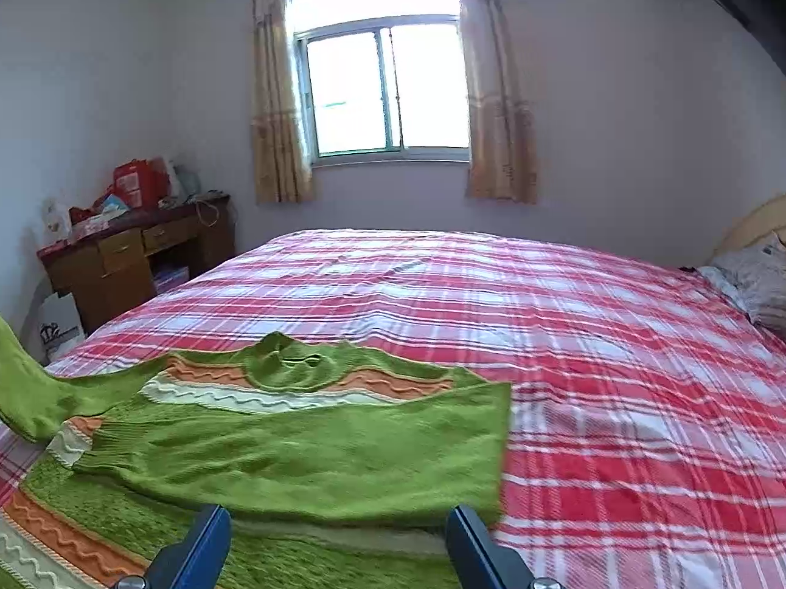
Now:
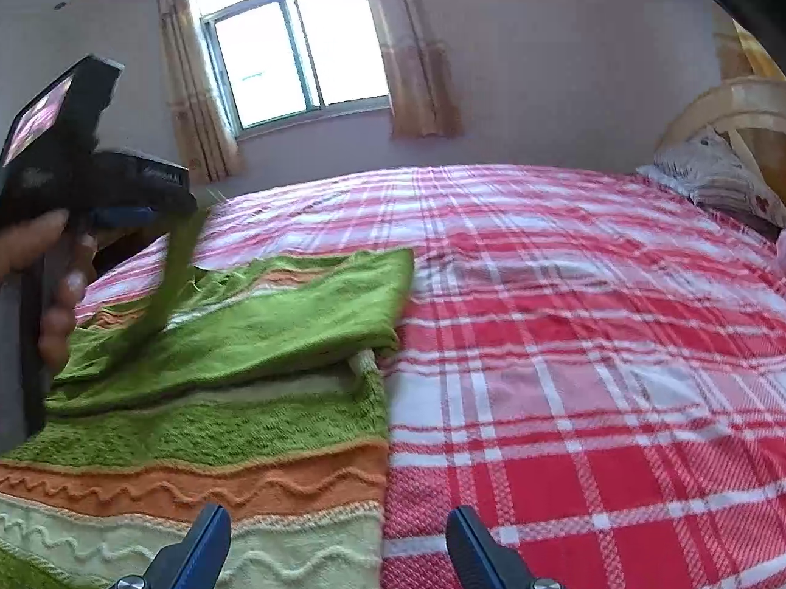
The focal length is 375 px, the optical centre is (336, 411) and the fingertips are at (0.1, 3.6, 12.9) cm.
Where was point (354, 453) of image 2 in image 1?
out of view
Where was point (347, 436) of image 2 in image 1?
out of view
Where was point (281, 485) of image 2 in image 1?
out of view
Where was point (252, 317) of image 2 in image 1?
[355, 437]
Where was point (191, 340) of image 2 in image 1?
[288, 444]
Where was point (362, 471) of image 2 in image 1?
out of view
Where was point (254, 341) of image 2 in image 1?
[360, 471]
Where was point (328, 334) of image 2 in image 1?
[441, 493]
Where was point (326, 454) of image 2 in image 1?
out of view
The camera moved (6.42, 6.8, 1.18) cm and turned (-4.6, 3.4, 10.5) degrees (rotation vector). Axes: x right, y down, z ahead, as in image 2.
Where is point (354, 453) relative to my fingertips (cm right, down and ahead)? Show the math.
In image 1: out of view, so can't triangulate
Depth by eye ≈ 15.8 cm
Right of the camera = (x - centre x) × depth / focal length = (354 - 336) × 15.8 / 375 = 0.8 cm
Down from the camera = (y - centre y) × depth / focal length = (453 - 411) × 15.8 / 375 = 1.8 cm
Offset = (right, down, depth) - fingertips = (0.8, 1.8, 15.8) - (0.1, 3.6, 12.9) = (0.7, -1.8, 2.9) cm
Is that point where the fingertips would close? no
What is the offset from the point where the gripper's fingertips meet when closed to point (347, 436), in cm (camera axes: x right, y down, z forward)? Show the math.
In image 1: out of view, so can't triangulate
Depth by eye ≈ 16.6 cm
Right of the camera = (x - centre x) × depth / focal length = (347 - 336) × 16.6 / 375 = 0.5 cm
Down from the camera = (y - centre y) × depth / focal length = (436 - 411) × 16.6 / 375 = 1.1 cm
Offset = (right, down, depth) - fingertips = (0.5, 1.1, 16.6) - (0.1, 3.6, 12.9) = (0.4, -2.5, 3.7) cm
Is that point where the fingertips would close? no
